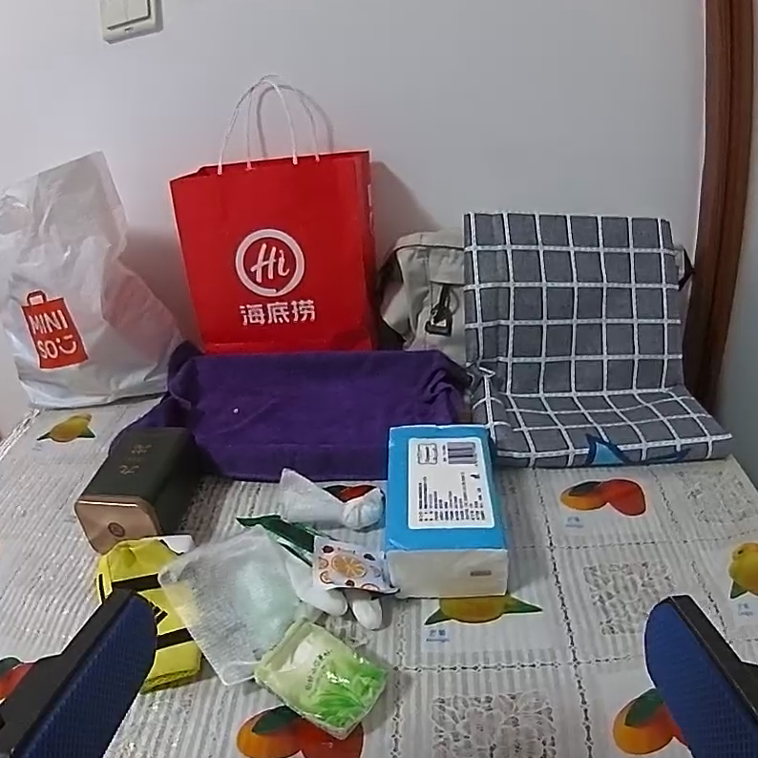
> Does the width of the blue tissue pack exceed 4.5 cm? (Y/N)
Y
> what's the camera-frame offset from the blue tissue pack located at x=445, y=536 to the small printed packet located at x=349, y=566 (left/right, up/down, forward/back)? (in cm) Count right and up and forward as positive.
[-7.0, -2.5, 1.0]
